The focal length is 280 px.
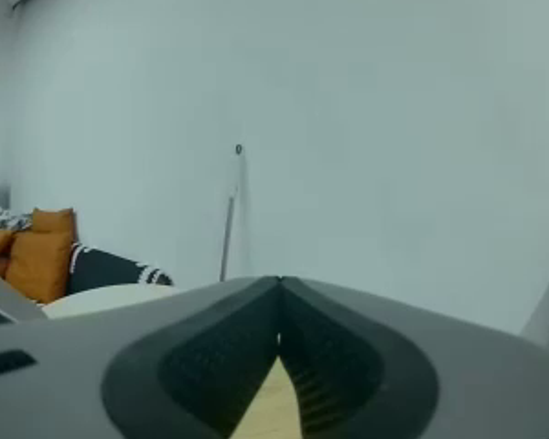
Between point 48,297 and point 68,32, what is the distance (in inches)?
61.61

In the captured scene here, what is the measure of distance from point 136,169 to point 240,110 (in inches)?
21.61

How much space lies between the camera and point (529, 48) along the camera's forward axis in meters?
0.49

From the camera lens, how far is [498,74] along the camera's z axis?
0.55 m

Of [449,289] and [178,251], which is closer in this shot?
[449,289]

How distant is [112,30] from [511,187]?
5.909 feet

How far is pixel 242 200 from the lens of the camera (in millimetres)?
916

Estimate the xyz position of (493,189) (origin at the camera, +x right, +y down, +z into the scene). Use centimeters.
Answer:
(58.2, -5.1, 62.1)

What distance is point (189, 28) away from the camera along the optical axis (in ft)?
2.98

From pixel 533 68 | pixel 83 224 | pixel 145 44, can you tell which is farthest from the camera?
pixel 83 224

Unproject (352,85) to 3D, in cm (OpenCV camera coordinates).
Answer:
(22.8, -38.4, 71.7)

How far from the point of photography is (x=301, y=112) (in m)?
0.79

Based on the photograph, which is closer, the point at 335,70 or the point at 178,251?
the point at 335,70

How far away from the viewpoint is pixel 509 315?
652 millimetres

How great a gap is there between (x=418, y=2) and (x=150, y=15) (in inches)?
44.42

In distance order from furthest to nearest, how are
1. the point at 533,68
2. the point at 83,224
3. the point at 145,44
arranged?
1. the point at 83,224
2. the point at 145,44
3. the point at 533,68

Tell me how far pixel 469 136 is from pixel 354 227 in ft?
1.35

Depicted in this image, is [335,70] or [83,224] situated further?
[83,224]

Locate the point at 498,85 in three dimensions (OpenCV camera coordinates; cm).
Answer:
(61.7, -33.2, 55.9)

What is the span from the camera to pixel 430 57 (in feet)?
2.02

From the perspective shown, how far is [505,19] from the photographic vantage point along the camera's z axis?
0.50m

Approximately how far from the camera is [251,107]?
85.3cm

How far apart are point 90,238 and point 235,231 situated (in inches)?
34.47
